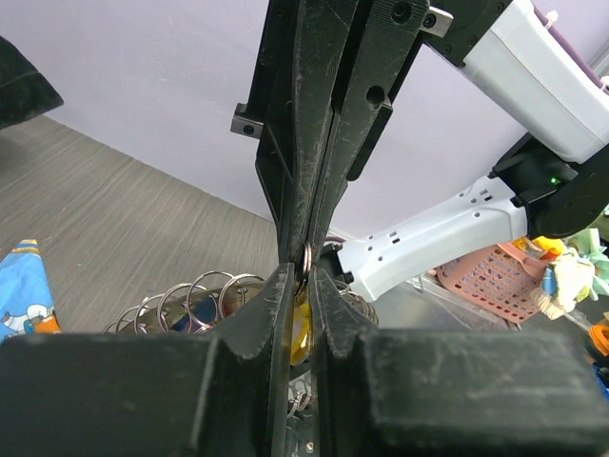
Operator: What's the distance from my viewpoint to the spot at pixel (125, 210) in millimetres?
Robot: 545 mm
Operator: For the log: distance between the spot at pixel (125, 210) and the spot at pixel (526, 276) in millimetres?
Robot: 745 mm
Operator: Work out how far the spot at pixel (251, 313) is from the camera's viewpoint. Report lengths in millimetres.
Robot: 93 mm
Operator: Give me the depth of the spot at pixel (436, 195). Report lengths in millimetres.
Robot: 720 mm
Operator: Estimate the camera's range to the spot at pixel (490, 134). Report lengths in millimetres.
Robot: 648 mm
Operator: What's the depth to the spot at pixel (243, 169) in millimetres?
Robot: 716 mm
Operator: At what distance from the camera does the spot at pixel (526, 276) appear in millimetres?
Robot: 741 mm
